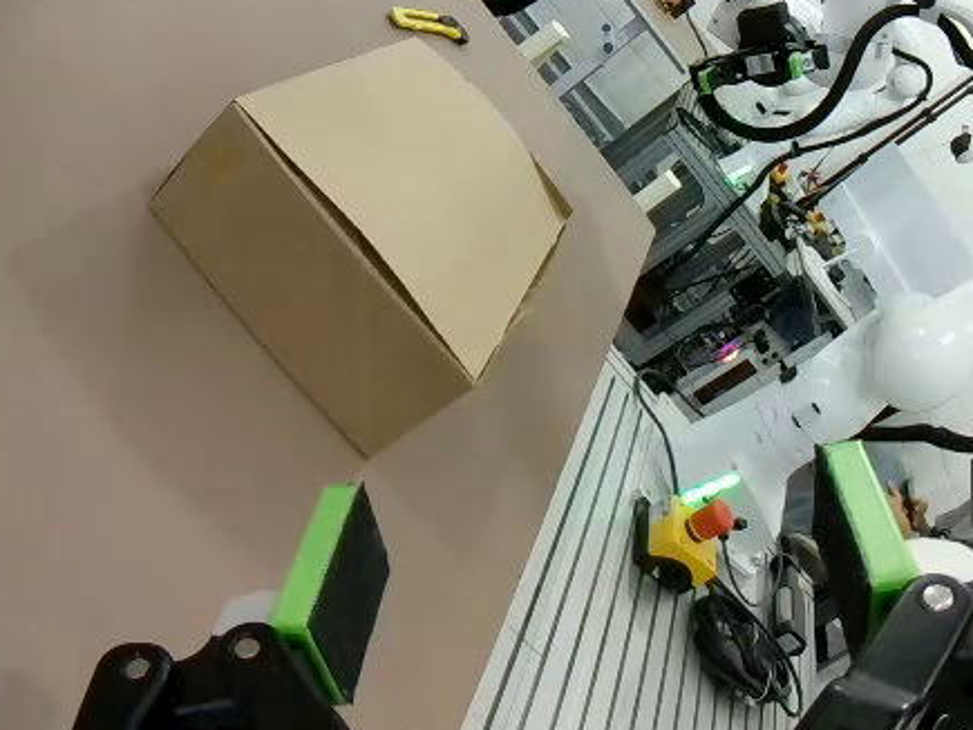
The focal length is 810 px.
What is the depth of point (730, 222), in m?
2.579
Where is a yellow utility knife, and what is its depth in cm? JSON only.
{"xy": [452, 25], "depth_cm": 87.8}
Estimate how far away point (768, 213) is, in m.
2.651
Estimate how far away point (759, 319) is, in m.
2.820
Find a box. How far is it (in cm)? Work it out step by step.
Pixel: (367, 213)
Edge pixels: (259, 93), (493, 353)
Span in the image = √((493 − 259)² + (353 − 93)²) = 350 px
Physical span ≈ 17.7 cm
Distance = focal length × physical span ÷ span in the image = 810 × 17.7 ÷ 350 = 41.0 cm
